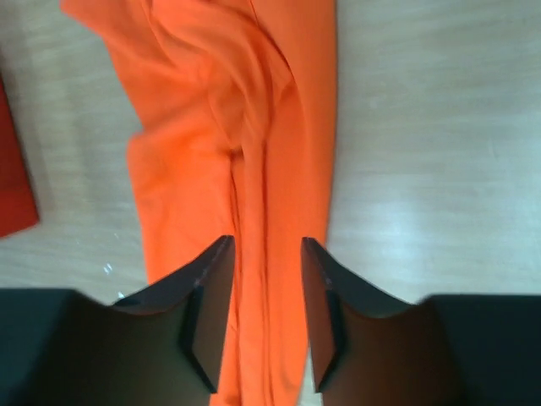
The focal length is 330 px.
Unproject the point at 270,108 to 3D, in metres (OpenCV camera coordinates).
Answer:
(-0.001, -0.075, 0.264)

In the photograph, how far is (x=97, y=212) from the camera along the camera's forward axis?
0.40 metres

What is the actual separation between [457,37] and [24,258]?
2.012 ft

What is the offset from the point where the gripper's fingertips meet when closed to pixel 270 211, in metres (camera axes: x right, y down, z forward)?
(0.001, -0.010, 0.138)

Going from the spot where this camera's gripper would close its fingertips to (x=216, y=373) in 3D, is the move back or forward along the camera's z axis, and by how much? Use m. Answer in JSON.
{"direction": "back", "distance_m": 0.046}

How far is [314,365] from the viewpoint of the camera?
93mm

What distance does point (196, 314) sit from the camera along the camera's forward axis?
0.234 ft

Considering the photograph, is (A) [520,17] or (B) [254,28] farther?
(B) [254,28]

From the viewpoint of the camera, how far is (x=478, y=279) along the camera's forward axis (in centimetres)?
24.5

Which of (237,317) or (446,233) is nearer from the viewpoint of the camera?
(446,233)

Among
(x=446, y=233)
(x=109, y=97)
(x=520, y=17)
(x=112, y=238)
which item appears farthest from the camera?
(x=112, y=238)

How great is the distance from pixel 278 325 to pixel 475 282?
17.2cm

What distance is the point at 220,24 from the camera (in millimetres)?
259

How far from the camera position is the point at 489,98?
0.698 feet

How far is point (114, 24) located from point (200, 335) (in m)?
0.32

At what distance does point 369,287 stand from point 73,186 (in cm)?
42.5

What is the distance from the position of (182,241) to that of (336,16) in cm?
25.3

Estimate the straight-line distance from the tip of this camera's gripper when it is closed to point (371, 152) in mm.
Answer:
142

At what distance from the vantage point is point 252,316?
325 mm

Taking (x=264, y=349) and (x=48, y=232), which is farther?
(x=48, y=232)

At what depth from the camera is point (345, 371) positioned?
6.5cm

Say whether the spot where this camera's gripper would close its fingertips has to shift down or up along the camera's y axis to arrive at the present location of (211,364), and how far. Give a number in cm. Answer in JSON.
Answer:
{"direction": "down", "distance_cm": 2.8}

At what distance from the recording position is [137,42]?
30.2 centimetres

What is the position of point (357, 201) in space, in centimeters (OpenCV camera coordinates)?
(6.9, -0.1, 26.7)

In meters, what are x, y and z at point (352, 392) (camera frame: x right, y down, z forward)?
(0.016, 0.037, 0.064)

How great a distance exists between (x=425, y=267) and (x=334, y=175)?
4.01 inches

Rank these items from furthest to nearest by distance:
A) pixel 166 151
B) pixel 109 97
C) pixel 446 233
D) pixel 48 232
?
pixel 48 232, pixel 109 97, pixel 166 151, pixel 446 233
